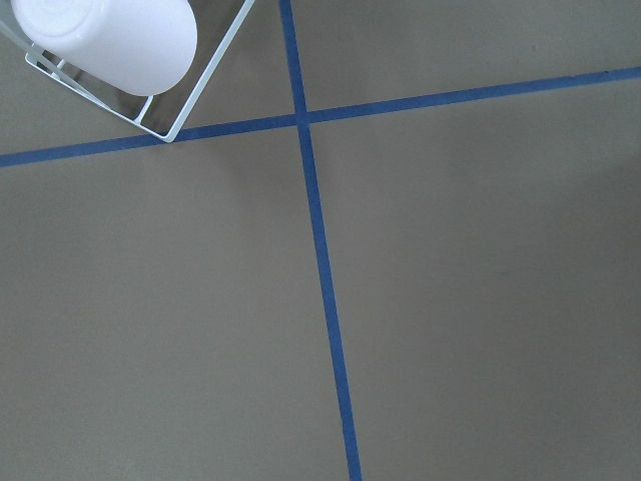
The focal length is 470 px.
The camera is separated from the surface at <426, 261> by 0.39 meters.
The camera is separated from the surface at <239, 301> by 0.38 meters.
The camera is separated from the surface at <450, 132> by 0.39 meters.
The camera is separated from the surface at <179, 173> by 0.39 meters.
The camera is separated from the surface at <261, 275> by 0.39 meters.
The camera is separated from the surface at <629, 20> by 0.40 meters.
